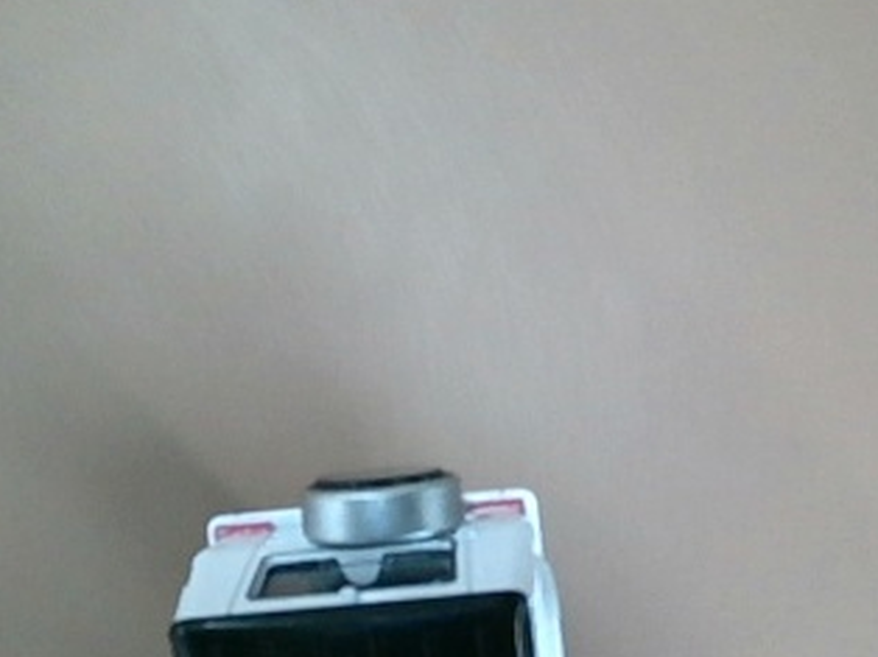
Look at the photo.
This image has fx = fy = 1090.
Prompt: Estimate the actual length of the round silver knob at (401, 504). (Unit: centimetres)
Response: It's about 2.2 cm long.

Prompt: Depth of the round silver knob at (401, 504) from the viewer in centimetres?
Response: The camera is 14.4 cm from the round silver knob at (401, 504).

